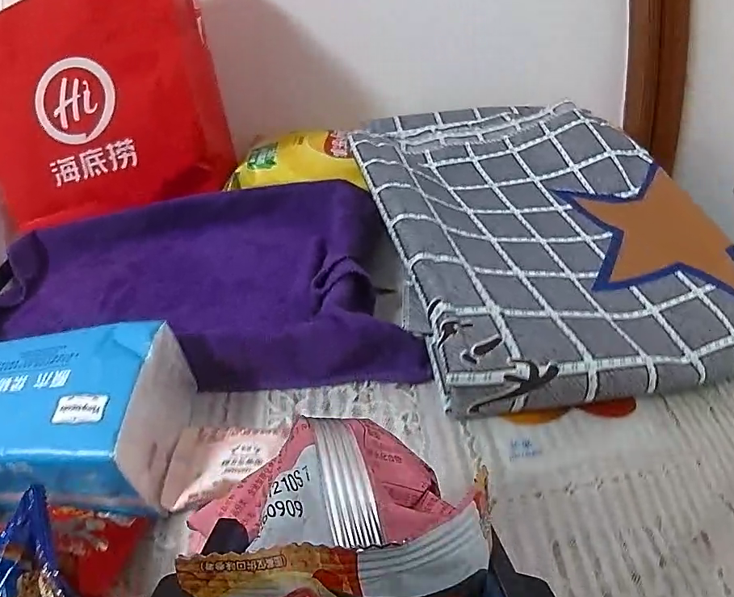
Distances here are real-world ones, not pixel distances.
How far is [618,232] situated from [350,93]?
0.314m

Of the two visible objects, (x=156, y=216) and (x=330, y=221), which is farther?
(x=156, y=216)

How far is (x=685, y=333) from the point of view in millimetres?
252

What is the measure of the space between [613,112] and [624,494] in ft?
1.643

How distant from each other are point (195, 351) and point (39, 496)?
11.7cm

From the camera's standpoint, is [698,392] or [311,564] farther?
[698,392]

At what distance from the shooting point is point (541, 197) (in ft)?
1.257

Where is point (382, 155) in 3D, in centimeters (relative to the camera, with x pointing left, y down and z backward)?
(-1.2, -11.3, -38.1)

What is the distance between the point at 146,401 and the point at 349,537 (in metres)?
0.156

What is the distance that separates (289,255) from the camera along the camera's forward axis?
371 millimetres

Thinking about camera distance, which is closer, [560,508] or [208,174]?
[560,508]

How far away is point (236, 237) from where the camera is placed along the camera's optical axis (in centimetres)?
40.8

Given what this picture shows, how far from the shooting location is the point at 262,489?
90 millimetres

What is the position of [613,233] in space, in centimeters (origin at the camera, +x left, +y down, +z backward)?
(-18.3, -5.6, -34.0)

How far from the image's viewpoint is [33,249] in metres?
0.413

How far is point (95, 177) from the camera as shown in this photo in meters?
0.408

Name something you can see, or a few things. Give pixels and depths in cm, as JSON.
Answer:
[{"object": "crumpled pink snack bag", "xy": [345, 541], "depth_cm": 7.6}, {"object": "yellow packet", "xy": [296, 157], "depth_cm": 44.9}, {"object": "orange star", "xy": [662, 237], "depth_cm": 32.0}, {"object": "red paper bag", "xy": [94, 97], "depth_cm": 36.5}]

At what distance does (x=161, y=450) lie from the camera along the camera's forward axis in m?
0.207
